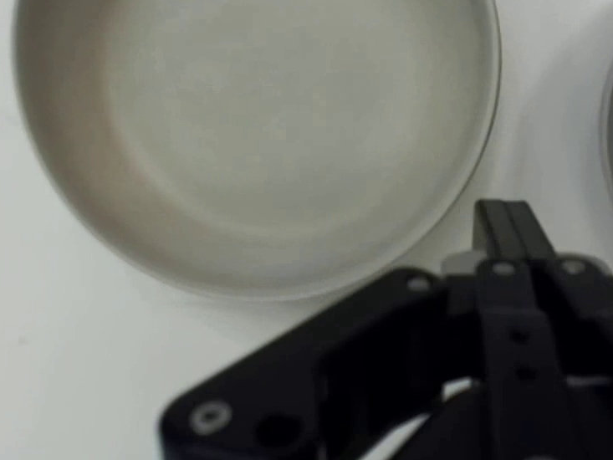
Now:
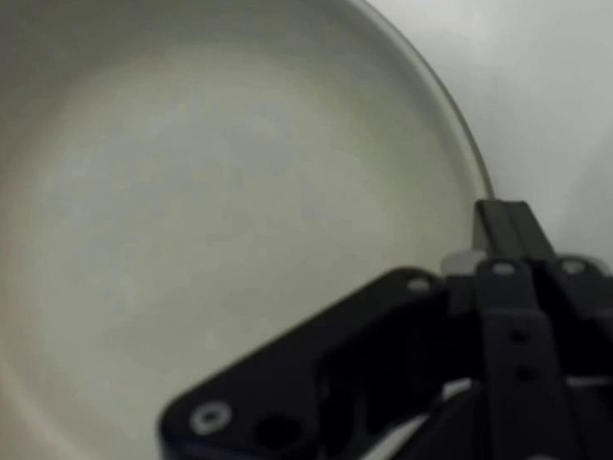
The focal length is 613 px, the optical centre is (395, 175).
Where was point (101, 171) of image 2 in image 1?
out of view
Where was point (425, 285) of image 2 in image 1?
on the gripper
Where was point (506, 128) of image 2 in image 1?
[512, 5]
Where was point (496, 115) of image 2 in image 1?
out of view
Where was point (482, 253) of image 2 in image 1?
on the gripper
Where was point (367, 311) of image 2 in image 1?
on the gripper
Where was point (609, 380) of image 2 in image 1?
on the gripper
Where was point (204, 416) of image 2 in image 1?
on the gripper
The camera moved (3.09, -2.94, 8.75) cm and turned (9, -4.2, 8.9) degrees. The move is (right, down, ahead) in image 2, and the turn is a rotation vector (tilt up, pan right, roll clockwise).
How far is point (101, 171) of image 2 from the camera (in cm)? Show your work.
In image 1: out of view, so can't triangulate
Depth ≈ 23.8 cm
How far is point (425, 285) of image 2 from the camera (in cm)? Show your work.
In image 1: it moves with the camera, so can't triangulate
Depth ≈ 11.9 cm
